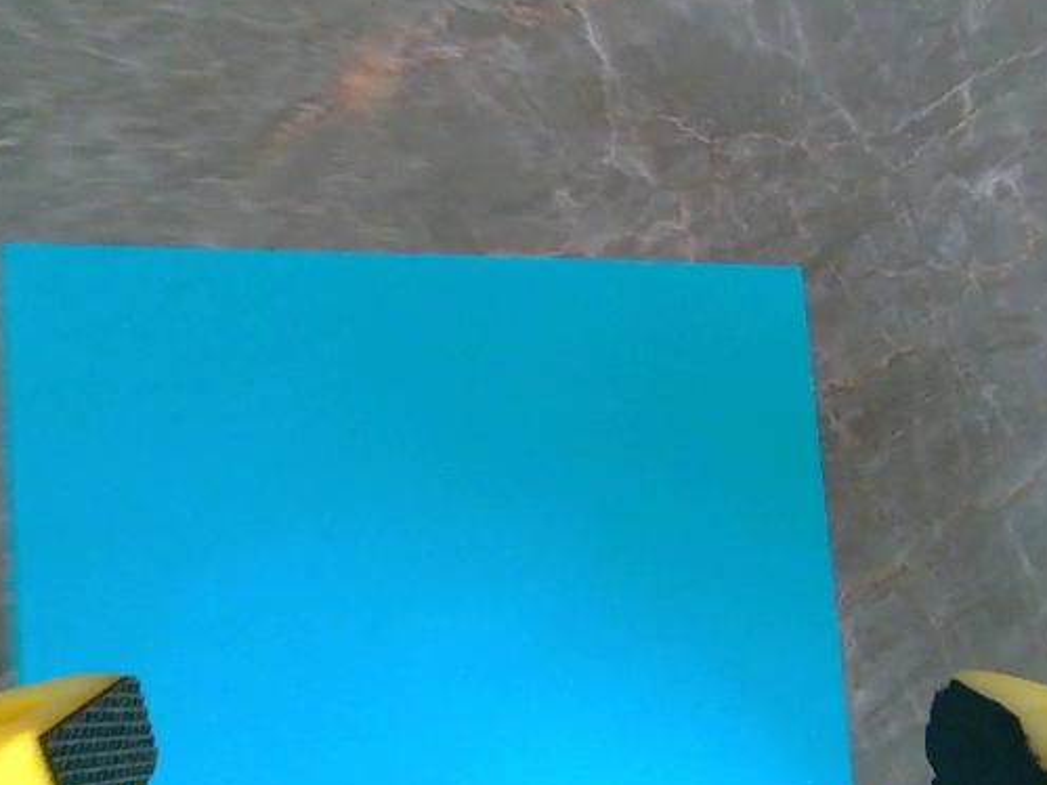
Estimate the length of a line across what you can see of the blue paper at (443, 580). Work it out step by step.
Actual size ≈ 19.0 cm
Edges: (13, 580), (829, 580)
Size in the image = 829 - 13 = 816 px
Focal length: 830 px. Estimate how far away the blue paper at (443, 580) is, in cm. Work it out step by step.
Distance from the camera = focal length × actual size / size in the image = 830 × 19.0 / 816 = 19.3 cm
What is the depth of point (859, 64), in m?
0.243
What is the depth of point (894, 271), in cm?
24.2
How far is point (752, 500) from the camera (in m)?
0.213
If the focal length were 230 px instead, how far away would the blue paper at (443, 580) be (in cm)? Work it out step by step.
Distance from the camera = focal length × actual size / size in the image = 230 × 19.0 / 816 = 5.4 cm
